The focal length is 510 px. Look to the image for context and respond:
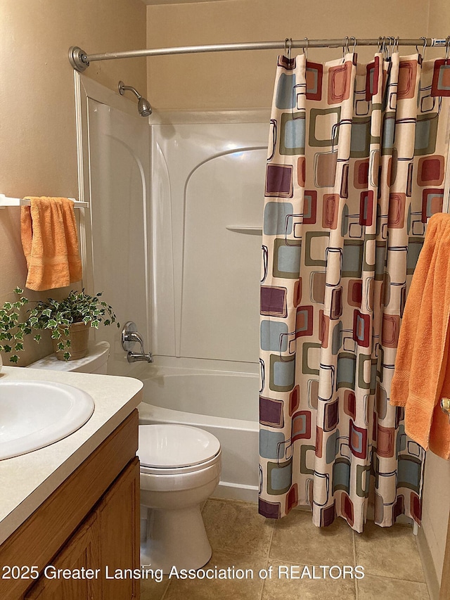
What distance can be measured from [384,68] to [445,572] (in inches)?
66.4

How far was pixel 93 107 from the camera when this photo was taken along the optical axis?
7.67 feet

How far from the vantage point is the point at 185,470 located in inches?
73.9

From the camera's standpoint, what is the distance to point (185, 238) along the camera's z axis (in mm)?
3111

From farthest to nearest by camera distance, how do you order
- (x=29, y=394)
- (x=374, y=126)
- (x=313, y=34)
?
(x=313, y=34)
(x=374, y=126)
(x=29, y=394)

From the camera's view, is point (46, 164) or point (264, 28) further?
point (264, 28)

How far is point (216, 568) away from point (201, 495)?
315 millimetres

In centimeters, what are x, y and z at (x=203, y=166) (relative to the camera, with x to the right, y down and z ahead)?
(-13, -79, 303)

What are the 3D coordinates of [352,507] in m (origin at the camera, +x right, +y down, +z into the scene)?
(0.54, 0.88, 2.18)

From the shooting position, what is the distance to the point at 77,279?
2059mm

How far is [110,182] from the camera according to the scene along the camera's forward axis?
2.58 metres

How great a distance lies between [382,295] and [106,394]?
1200 mm

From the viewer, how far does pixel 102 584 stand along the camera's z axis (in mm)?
1274

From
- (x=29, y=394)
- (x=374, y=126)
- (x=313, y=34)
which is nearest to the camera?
(x=29, y=394)

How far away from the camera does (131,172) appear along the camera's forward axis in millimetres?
2826

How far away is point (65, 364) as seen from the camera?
6.35ft

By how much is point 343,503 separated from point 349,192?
4.41ft

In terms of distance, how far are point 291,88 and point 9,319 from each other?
1.36 meters

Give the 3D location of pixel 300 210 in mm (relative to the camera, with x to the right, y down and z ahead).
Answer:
(297, -351, 2010)

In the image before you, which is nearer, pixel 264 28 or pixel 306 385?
pixel 306 385

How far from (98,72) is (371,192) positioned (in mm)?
1381

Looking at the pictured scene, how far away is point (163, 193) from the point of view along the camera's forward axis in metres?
3.09

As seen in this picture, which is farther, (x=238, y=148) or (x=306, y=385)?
(x=238, y=148)
